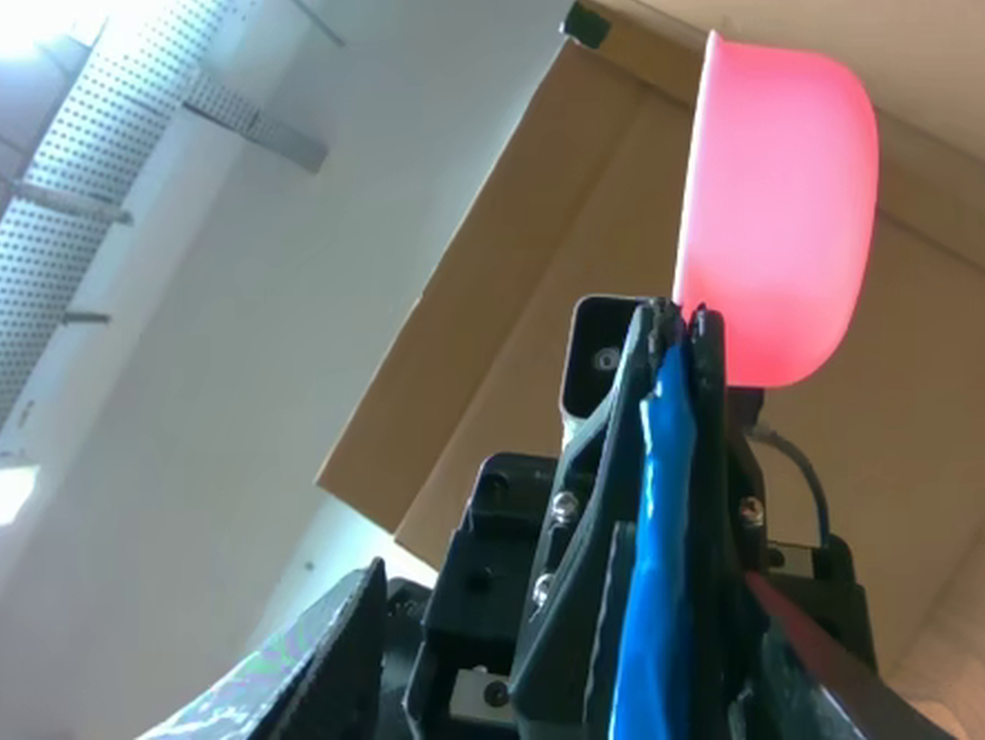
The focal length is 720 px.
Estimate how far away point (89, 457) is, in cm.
258.1
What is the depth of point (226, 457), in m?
2.505
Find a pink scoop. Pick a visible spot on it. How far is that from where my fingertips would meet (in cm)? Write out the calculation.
Where the fingertips would meet: at (555, 603), depth ≈ 9.5 cm
Pink scoop: at (782, 165), depth ≈ 12.8 cm
Forward = object depth - fingertip depth = 12.8 - 9.5 = 3.3 cm
Right of the fingertips ≈ 4.0 cm
Down from the fingertips ≈ -6.6 cm
Straight-line distance = √(forward² + right² + down²) = √(3.3² + 4.0² + (-6.6)²) = 8.4 cm
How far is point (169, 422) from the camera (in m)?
2.543
